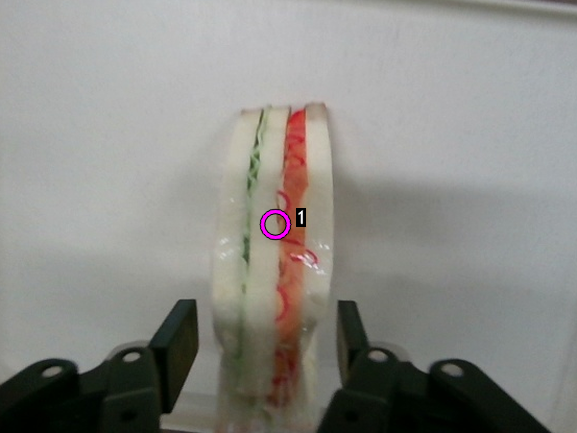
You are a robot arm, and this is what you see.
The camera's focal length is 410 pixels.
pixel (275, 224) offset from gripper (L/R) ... 0.2 centimetres right
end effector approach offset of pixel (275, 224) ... 1.6 centimetres
